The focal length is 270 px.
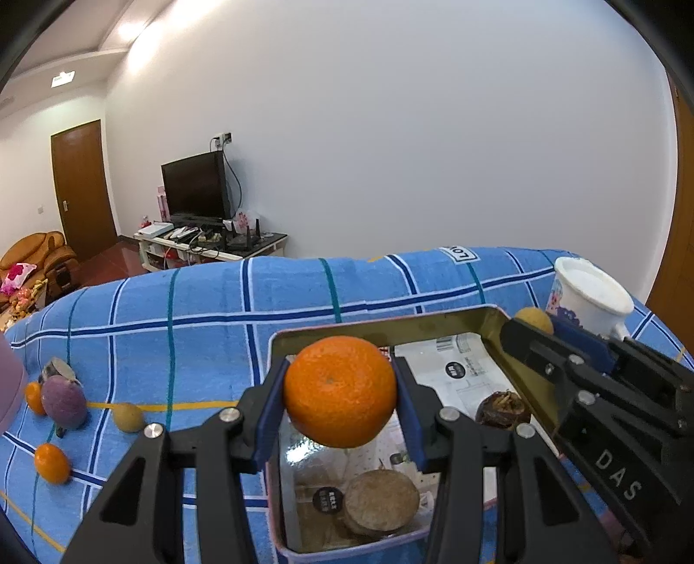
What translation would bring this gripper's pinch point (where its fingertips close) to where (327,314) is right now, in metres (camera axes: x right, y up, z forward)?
(-0.010, 0.020, 0.101)

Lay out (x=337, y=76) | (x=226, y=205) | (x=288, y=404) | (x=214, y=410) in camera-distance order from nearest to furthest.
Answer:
(x=288, y=404), (x=214, y=410), (x=337, y=76), (x=226, y=205)

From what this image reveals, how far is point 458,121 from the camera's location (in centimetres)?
82.8

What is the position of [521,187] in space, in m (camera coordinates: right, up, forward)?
(0.743, 0.450, 0.831)

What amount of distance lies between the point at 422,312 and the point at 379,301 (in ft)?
0.139

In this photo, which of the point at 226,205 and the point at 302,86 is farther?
the point at 226,205

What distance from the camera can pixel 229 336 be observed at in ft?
0.711

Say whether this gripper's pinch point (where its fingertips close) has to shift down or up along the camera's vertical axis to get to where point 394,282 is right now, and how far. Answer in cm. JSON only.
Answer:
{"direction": "up", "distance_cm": 4.9}

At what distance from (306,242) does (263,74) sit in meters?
1.054

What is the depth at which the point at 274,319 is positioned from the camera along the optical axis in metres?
0.226

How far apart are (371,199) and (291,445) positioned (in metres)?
1.184

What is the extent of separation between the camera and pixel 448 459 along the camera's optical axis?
0.062 m

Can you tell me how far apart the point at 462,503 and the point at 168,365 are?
0.239 m

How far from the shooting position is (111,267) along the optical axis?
90.84 inches

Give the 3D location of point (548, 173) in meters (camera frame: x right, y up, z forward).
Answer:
(0.846, 0.503, 0.739)

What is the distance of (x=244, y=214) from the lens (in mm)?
1584

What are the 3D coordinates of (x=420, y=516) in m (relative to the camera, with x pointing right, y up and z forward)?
(0.048, -0.129, 0.111)

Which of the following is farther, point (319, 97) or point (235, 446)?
point (319, 97)

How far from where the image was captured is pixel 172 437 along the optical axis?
6.5 centimetres

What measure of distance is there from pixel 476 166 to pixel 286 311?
1053 mm

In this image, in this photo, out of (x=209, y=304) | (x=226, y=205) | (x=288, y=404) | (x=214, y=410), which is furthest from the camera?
(x=226, y=205)

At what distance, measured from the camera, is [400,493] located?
0.328 ft

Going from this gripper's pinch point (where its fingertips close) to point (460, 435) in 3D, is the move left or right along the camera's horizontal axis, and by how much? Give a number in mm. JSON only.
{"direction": "right", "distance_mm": 36}

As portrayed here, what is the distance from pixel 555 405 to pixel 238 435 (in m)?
0.213

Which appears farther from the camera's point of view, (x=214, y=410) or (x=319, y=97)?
(x=319, y=97)

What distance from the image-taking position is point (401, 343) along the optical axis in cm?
22.4

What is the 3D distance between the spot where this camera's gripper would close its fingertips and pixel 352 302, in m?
0.112
